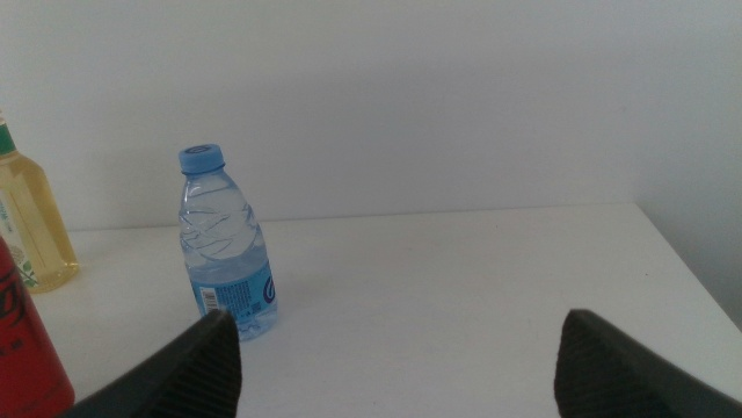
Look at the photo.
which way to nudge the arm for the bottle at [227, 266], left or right left
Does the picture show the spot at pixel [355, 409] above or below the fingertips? Below
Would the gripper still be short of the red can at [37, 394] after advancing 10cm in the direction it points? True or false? True
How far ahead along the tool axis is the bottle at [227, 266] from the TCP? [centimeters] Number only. 27.1
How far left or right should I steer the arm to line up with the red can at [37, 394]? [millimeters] 224 to the left
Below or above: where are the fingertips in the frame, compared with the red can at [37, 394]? Above
